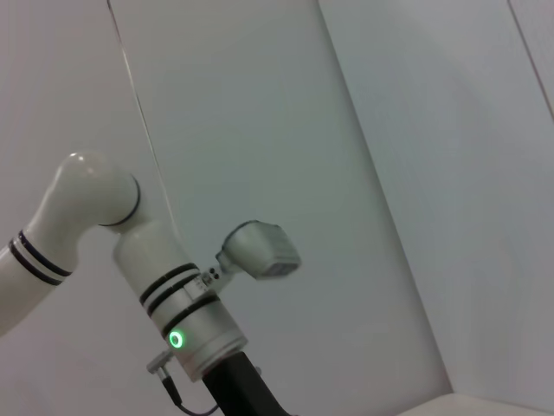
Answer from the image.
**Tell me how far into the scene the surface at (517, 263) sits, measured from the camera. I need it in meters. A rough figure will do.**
About 0.68 meters.

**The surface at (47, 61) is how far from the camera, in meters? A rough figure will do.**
That's 0.80 meters.

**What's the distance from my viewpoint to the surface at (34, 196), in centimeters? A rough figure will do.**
I'd say 78 centimeters.

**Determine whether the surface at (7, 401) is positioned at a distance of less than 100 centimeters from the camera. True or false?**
true

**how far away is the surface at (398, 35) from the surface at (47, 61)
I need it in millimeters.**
I'd say 533 millimeters.

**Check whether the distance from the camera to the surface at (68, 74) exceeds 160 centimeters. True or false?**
false

